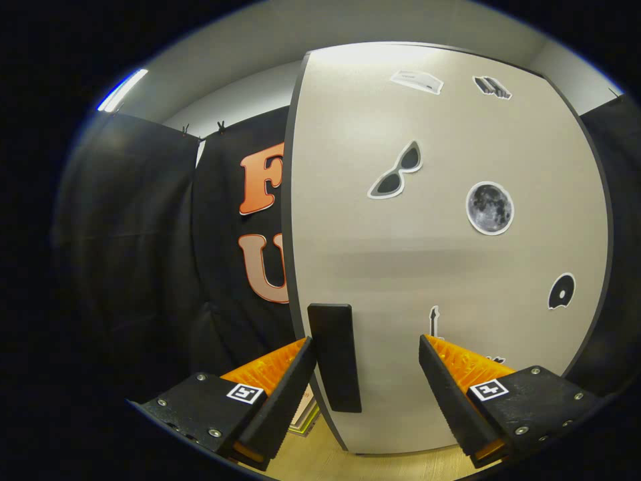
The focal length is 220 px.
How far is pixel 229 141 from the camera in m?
0.862

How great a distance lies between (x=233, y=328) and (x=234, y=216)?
0.541 metres

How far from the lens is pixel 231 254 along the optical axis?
0.847 metres

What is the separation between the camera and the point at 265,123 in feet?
2.733

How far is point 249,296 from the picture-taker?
2.745 feet

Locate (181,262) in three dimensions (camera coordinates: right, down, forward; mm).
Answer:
(-634, 99, 836)

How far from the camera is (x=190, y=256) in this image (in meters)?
0.861

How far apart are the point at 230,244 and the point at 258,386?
2.745ft

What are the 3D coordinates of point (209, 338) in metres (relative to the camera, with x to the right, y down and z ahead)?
(-0.532, 0.488, 0.815)

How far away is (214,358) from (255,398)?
1.028 metres

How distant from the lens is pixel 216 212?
0.862 m

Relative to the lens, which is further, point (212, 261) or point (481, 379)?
point (212, 261)

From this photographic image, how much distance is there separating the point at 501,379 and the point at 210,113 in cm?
165.0

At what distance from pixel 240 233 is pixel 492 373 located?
88.1cm

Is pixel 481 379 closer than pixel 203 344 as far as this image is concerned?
Yes

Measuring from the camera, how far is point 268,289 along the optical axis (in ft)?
2.712

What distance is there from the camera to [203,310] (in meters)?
0.846

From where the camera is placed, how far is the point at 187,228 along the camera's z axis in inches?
34.28

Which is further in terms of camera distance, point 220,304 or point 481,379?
point 220,304

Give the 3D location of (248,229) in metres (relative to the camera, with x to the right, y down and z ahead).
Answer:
(-0.287, -0.051, 0.831)

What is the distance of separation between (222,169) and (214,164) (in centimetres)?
7.9
